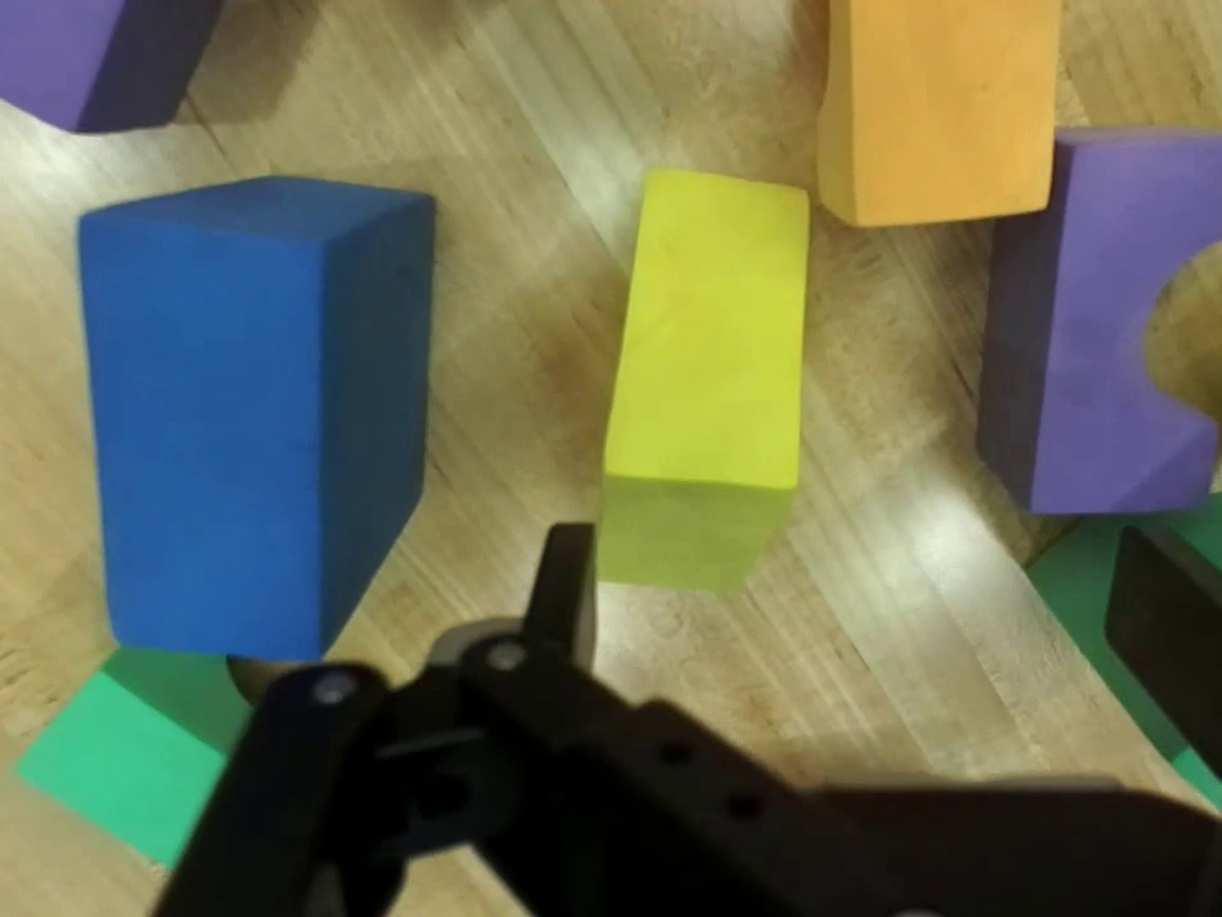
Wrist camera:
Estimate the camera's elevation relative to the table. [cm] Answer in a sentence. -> The camera is at 22.2 cm.
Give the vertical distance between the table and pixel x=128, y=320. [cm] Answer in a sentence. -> It's 7.7 cm up.
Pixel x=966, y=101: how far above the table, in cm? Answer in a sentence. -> Its height is 3.9 cm.
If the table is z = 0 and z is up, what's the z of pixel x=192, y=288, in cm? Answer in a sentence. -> It's 7.7 cm up.
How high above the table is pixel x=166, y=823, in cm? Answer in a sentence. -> Its height is 3.9 cm.
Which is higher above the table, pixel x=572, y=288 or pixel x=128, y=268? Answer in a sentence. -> Pixel x=128, y=268 is higher.
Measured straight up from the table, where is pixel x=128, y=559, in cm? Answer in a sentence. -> It's 7.8 cm up.
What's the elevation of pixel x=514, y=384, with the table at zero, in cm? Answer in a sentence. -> Its height is 0.0 cm.
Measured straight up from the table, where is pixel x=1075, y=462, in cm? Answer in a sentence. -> It's 3.9 cm up.
